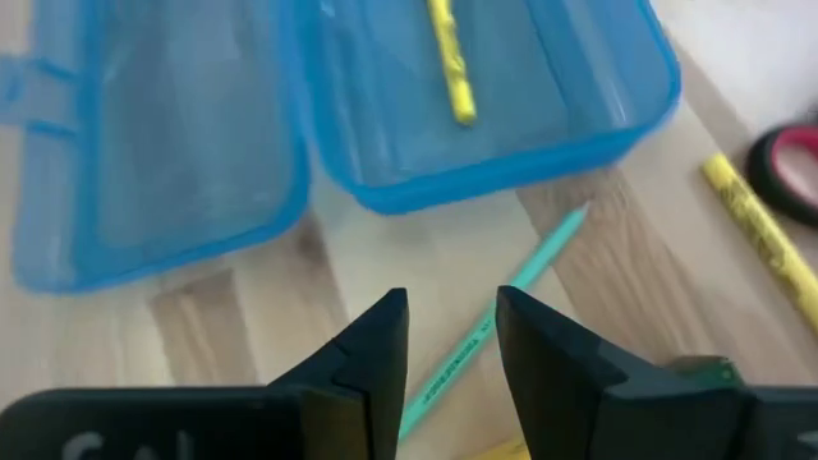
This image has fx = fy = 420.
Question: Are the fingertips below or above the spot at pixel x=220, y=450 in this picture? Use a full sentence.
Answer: The fingertips appear above the spot at pixel x=220, y=450 in the picture.

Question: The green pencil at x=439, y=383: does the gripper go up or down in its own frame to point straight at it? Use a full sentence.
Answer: In the tool frame, pointing straight at the green pencil at x=439, y=383 requires the gripper to move down.

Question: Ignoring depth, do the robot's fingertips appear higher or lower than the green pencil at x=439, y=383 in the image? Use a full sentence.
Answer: The robot's fingertips are higher in the image.

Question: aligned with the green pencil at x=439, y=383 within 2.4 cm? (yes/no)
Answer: No.

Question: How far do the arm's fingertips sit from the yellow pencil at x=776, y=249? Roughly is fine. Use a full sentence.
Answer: The straight-line distance between the gripper tips and the yellow pencil at x=776, y=249 is 15 cm.

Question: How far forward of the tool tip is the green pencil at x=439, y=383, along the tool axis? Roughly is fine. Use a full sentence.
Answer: The remaining forward travel before the fingers are even with the green pencil at x=439, y=383 is 4 cm.

